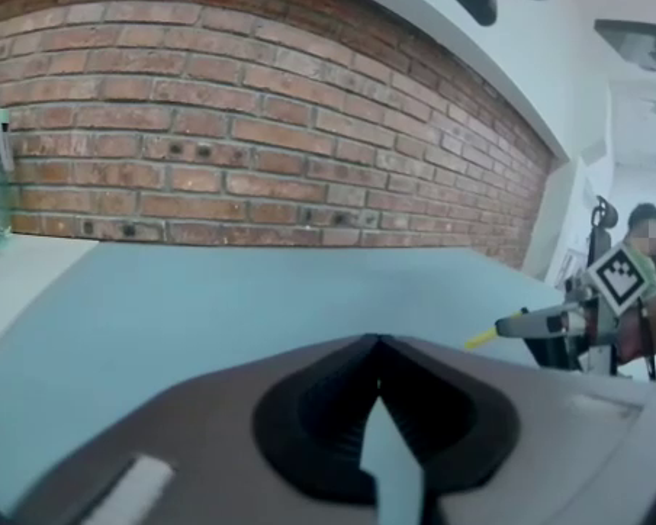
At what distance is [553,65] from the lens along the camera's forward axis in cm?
43.0

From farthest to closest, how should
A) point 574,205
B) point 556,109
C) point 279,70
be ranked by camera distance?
point 574,205 > point 556,109 > point 279,70

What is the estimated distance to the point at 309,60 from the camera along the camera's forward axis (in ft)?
1.260

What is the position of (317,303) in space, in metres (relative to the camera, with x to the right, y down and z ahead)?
(-0.020, 0.073, 0.391)

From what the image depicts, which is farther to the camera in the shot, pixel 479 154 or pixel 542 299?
pixel 479 154

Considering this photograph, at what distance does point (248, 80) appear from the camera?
37.3 cm

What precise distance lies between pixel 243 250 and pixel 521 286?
815mm

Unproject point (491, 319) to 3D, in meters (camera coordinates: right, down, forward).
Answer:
(0.338, 0.134, 0.384)

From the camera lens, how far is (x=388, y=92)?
467 mm

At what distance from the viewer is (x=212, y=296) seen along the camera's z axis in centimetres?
35.9

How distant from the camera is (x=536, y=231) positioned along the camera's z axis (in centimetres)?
114.9

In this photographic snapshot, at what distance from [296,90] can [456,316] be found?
601 millimetres

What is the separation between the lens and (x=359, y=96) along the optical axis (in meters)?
0.454

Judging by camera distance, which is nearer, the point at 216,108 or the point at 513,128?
the point at 216,108

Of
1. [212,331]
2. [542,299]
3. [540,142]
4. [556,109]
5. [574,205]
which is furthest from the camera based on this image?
[574,205]

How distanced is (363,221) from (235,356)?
1.536 feet

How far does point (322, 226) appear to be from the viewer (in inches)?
22.69

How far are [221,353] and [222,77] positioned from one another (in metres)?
0.498

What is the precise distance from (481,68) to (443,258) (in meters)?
0.668

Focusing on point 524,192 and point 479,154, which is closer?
point 479,154

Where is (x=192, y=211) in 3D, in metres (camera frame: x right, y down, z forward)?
(-0.300, -0.104, 0.455)

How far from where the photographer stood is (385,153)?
544 millimetres

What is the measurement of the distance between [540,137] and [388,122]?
1.035 metres
